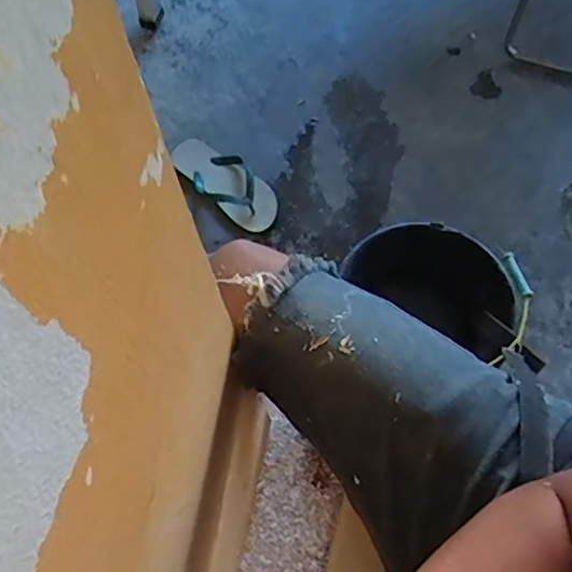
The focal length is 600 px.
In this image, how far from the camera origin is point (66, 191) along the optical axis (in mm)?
188

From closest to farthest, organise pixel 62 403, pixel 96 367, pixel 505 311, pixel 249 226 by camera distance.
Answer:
1. pixel 62 403
2. pixel 96 367
3. pixel 505 311
4. pixel 249 226

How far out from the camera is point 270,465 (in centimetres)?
101.8

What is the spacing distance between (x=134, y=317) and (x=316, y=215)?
97.8cm

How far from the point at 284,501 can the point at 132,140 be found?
2.858 ft

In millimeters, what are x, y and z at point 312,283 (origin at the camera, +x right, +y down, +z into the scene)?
(25, -2, 557)

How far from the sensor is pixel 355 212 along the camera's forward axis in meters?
1.22

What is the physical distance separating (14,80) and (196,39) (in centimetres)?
140.7

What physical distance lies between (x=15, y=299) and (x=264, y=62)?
51.24 inches

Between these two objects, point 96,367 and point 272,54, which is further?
point 272,54

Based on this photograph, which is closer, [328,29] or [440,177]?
[440,177]

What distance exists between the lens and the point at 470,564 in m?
0.30

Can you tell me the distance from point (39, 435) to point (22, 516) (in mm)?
26

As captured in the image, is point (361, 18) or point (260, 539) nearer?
point (260, 539)

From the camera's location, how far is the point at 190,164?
128.4cm

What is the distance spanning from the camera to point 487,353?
0.92 m

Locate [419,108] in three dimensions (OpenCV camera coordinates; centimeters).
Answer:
(30.2, -40.2, 135.6)

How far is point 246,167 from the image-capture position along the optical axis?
1.24m

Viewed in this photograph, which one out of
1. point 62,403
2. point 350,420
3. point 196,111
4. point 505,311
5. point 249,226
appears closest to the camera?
point 62,403

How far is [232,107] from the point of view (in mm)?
1361

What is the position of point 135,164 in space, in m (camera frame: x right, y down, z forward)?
(-0.061, -0.049, 0.245)

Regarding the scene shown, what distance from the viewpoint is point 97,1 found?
18.7cm

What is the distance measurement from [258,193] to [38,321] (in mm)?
1046
